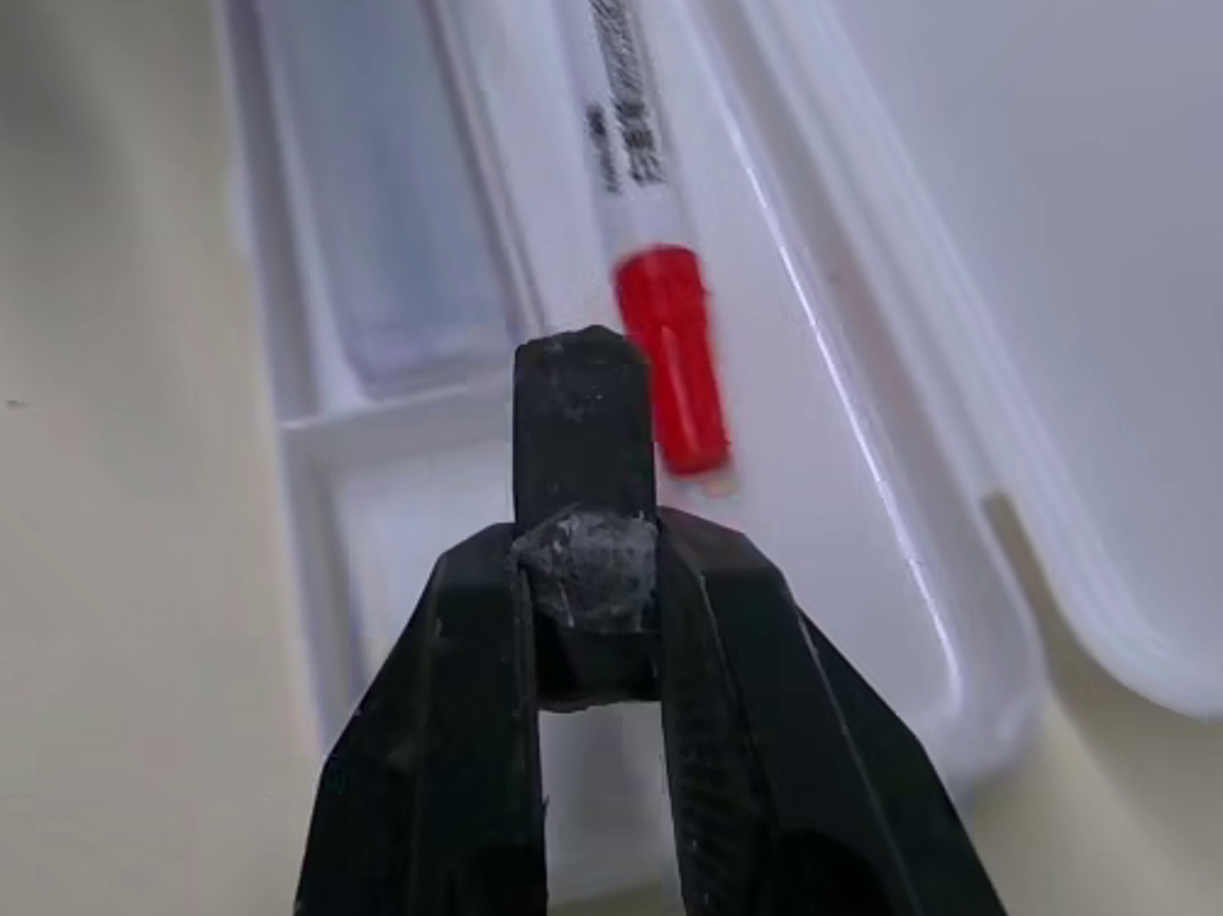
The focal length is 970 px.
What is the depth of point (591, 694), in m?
0.09
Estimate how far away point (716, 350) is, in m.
0.15
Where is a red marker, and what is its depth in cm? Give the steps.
Pixel: (660, 289)
Endpoints: (593, 170), (667, 153)
Size in pixels = sqrt((667 - 593)**2 + (170 - 153)**2) = 76 px
True size ~ 1.2 cm
Distance = focal length * true size / size in pixels = 970 * 1.2 / 76 = 15.3 cm
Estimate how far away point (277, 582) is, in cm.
13.8
